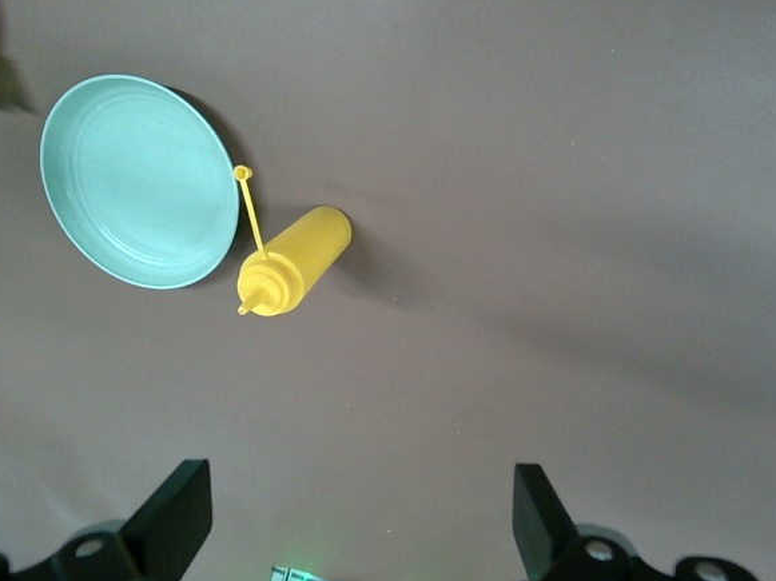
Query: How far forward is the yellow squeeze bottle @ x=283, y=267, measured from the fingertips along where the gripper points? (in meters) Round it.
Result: 0.21 meters more.
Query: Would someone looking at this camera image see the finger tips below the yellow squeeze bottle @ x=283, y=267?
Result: Yes.
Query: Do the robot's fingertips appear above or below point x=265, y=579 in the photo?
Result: In the photo, the robot's fingertips are above point x=265, y=579.
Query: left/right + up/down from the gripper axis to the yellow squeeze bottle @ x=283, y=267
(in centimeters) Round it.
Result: Shift 7 centimeters to the left and 5 centimeters up.
